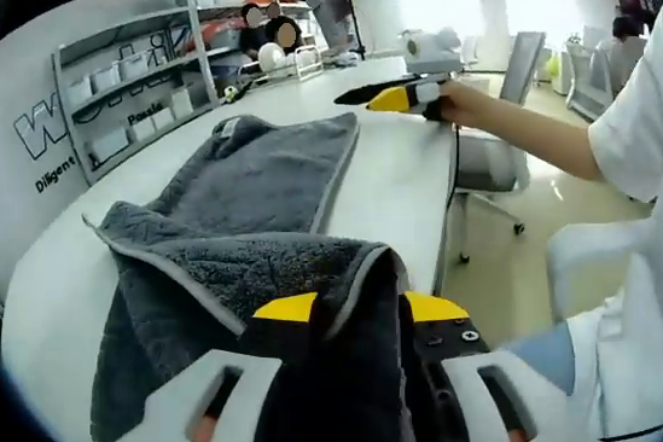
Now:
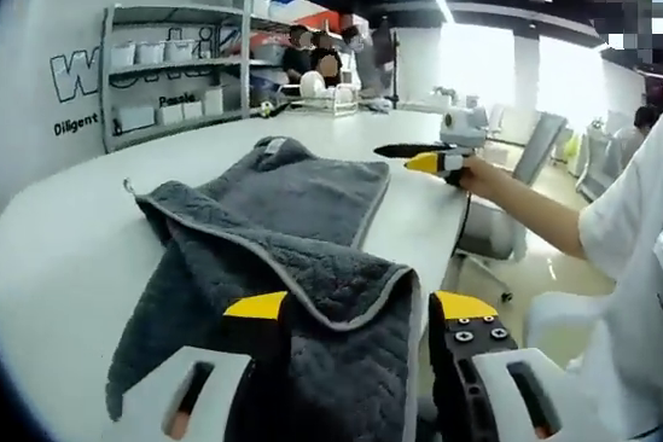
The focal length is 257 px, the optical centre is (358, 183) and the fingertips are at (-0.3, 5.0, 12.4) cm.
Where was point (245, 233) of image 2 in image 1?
[165, 248]
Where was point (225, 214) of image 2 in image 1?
[160, 226]
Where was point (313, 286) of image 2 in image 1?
[245, 306]
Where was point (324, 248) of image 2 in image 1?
[263, 244]
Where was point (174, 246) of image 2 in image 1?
[121, 278]
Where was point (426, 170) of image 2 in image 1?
[397, 109]
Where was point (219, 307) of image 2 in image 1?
[149, 347]
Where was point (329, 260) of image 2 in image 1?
[264, 263]
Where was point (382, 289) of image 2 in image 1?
[350, 284]
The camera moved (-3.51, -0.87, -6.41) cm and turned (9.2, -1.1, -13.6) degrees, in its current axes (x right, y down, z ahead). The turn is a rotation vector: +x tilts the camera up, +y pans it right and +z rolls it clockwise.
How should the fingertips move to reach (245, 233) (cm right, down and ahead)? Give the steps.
Same point in image 1: (165, 248)
Lens distortion: too large to triangulate
Depth ≈ 17.3 cm
Right of the camera ≈ -8.3 cm
Down from the camera ≈ 3.7 cm
From the fingertips = (right, down, depth) - fingertips = (-8.3, 3.7, 17.3) - (-0.3, 5.0, 12.4) = (-8.0, -1.3, 4.9) cm
Between the fingers? no
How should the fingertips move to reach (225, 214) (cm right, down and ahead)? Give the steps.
Same point in image 1: (160, 226)
Lens distortion: too large to triangulate
Depth ≈ 22.4 cm
Right of the camera ≈ -12.9 cm
Down from the camera ≈ 3.0 cm
From the fingertips = (right, down, depth) - fingertips = (-12.9, 3.0, 22.4) - (-0.3, 5.0, 12.4) = (-12.6, -2.0, 10.0) cm
Between the fingers? no
